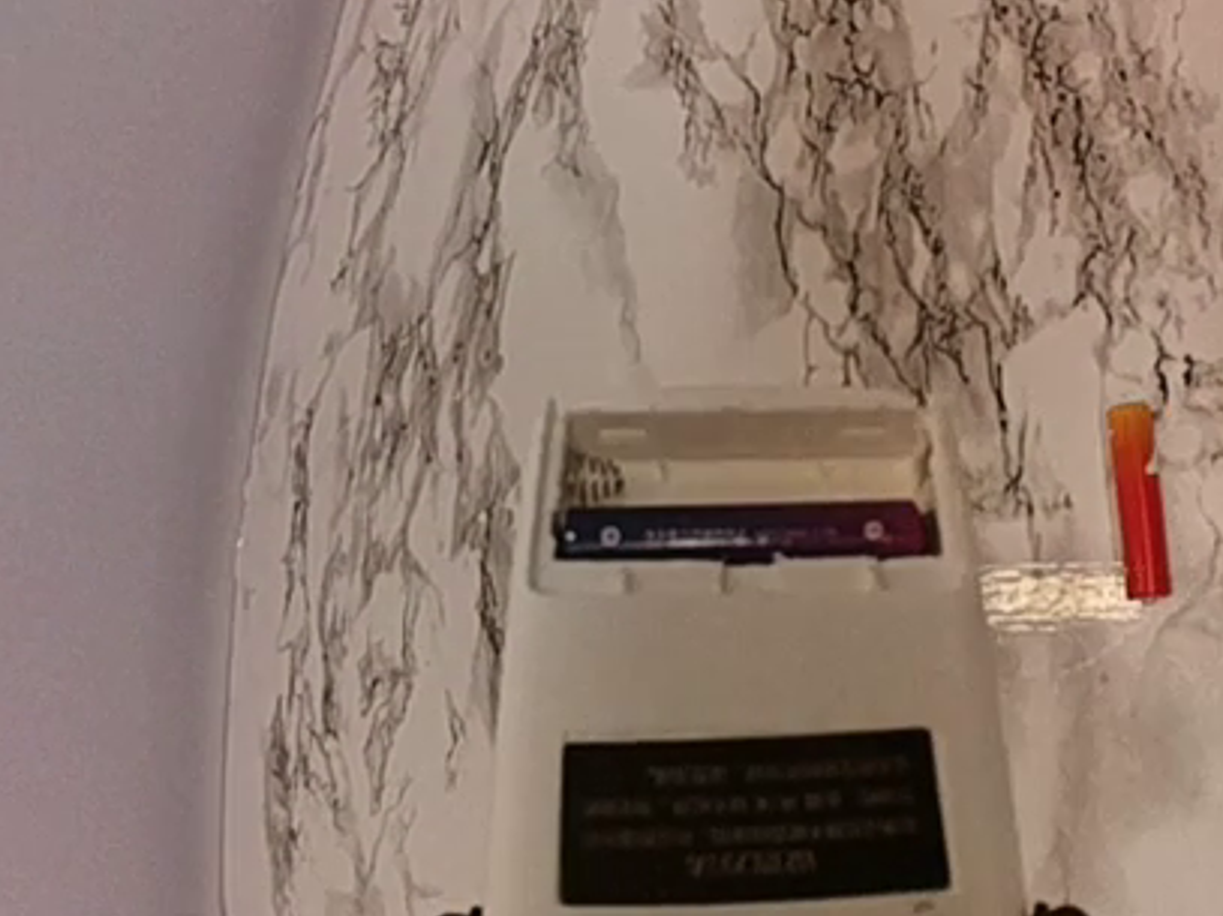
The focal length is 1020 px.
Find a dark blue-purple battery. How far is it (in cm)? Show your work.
Location: (776, 530)
Endpoints: (556, 538), (935, 529)
Size in pixels = √((935 - 556)² + (538 - 529)²) = 379 px
Physical size ≈ 4.3 cm
Distance = focal length × physical size / size in pixels = 1020 × 4.3 / 379 = 11.6 cm
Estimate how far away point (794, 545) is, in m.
0.114
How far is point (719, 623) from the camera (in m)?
0.105
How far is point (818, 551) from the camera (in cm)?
11.4
